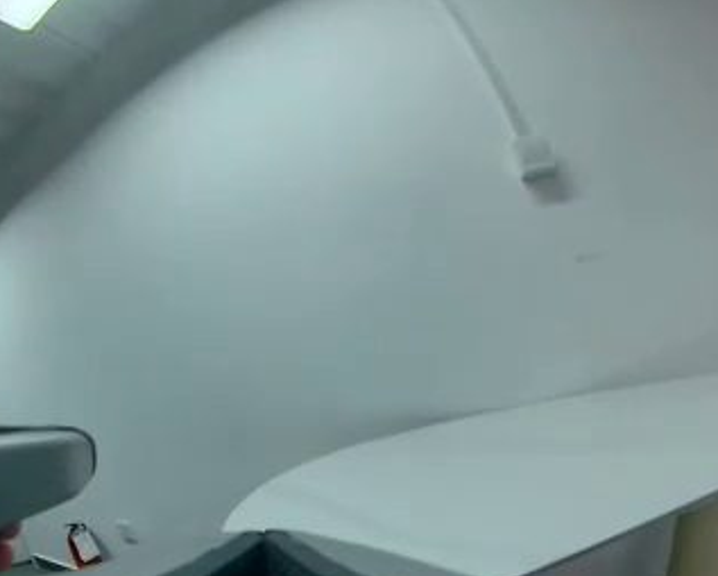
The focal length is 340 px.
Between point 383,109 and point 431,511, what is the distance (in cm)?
94.0

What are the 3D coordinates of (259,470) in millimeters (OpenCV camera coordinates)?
(-284, 551, 904)

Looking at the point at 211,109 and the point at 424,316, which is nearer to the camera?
the point at 424,316

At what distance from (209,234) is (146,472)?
36.34 inches

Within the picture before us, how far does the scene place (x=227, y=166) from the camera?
101.0cm

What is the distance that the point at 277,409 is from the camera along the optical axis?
0.912 meters

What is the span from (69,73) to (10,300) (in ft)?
4.039

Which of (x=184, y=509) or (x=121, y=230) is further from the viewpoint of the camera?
(x=121, y=230)

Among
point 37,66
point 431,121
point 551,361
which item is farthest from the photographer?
point 37,66

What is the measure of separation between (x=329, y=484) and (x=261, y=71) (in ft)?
3.887

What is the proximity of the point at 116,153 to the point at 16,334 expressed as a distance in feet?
3.693

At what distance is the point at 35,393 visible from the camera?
1.148m

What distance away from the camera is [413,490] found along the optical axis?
49.7cm

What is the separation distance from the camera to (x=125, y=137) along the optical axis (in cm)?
111.9

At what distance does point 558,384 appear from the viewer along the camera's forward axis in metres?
0.794

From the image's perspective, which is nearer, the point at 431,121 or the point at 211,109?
the point at 431,121

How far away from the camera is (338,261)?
3.018 feet

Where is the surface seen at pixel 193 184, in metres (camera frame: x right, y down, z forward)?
(-0.520, -0.357, 1.030)

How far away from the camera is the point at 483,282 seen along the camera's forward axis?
852 mm

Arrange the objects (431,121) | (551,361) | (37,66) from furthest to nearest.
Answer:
(37,66)
(431,121)
(551,361)

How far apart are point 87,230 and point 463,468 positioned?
1516mm

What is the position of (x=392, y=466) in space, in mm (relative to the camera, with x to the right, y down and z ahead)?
(79, 339, 617)

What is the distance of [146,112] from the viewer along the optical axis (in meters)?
1.106
